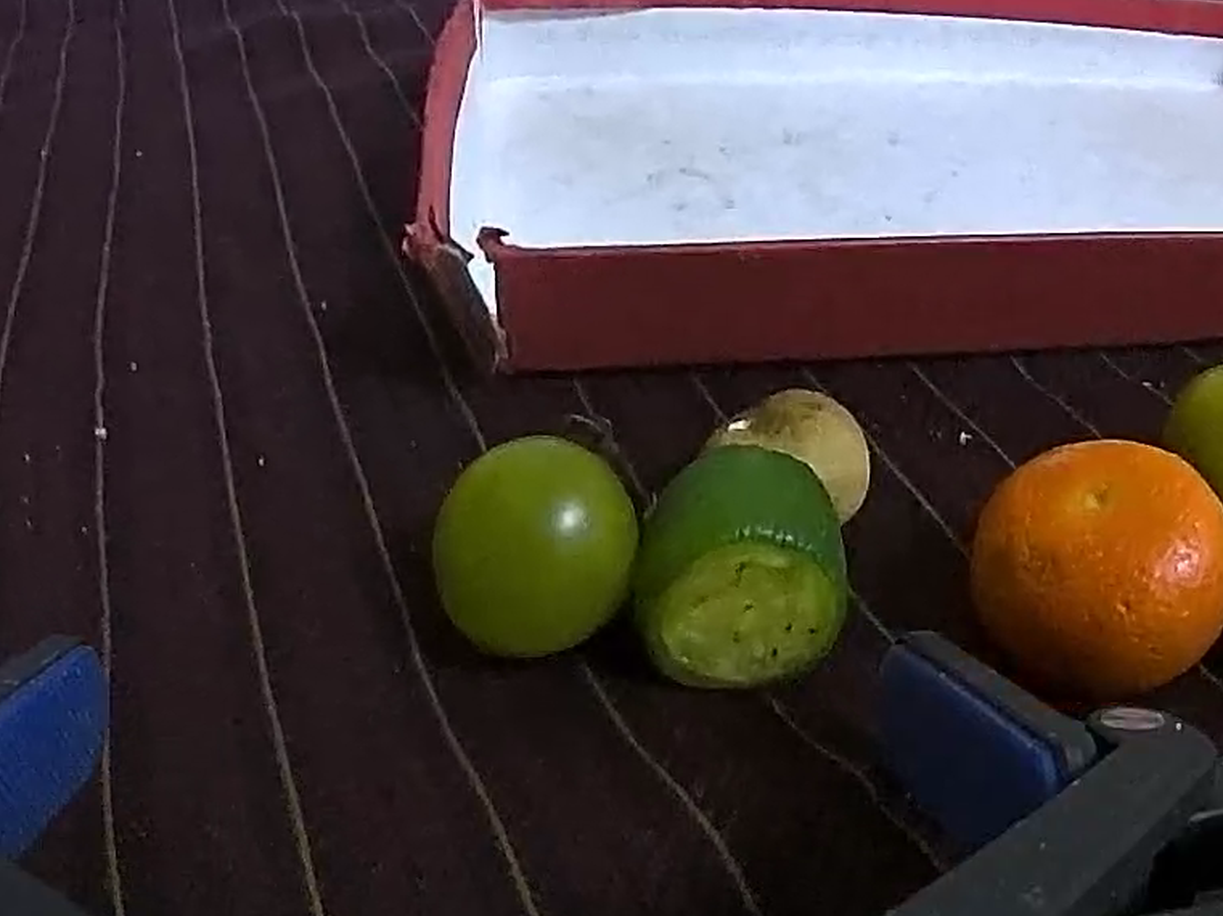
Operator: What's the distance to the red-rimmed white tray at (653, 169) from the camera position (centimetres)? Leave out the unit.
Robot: 34.1
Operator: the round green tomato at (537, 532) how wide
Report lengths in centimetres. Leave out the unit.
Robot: 3.0
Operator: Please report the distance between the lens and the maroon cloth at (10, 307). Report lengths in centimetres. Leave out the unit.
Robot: 28.8
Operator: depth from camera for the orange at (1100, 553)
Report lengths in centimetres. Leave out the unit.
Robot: 16.0
